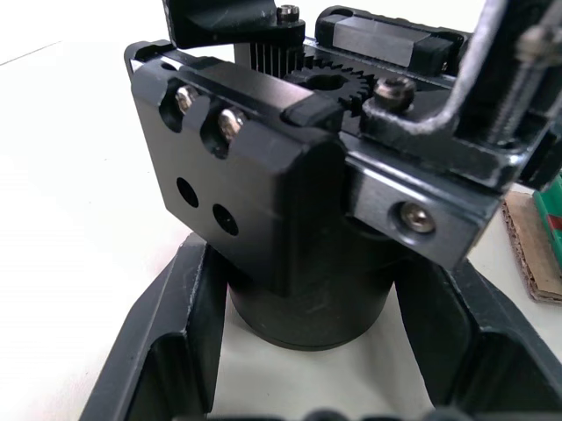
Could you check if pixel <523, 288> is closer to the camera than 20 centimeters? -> yes
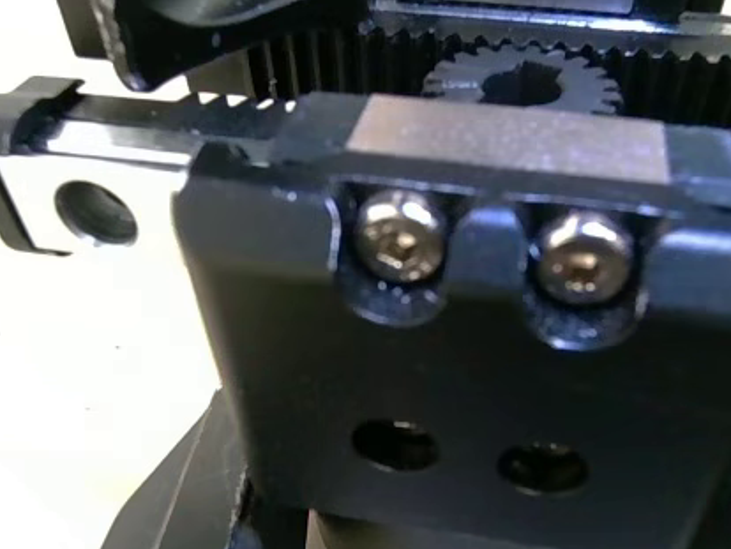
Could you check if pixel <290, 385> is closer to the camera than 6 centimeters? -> yes
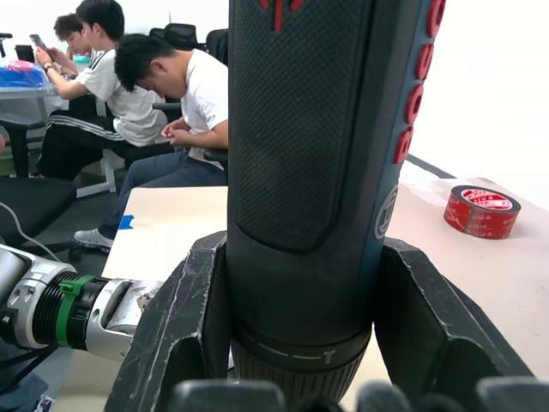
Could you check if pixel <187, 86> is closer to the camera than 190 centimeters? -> yes
